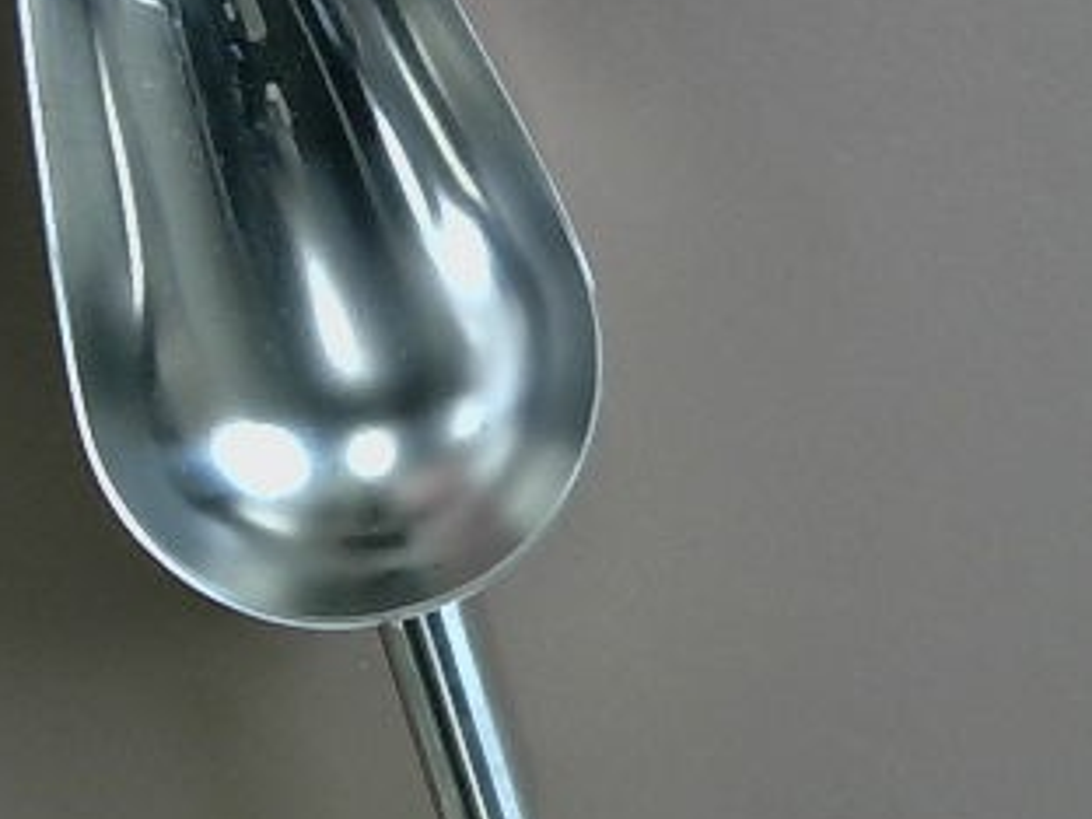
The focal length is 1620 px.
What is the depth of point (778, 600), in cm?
35.7
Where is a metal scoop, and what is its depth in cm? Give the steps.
Position in the image: (306, 299)
Edges: (109, 496), (595, 409)
Span in the image = √((595 - 109)² + (496 - 409)²) = 494 px
Actual span ≈ 9.0 cm
Distance from the camera = focal length × actual span / span in the image = 1620 × 9.0 / 494 = 29.5 cm
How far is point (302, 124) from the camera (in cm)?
30.4
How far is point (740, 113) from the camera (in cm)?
32.8
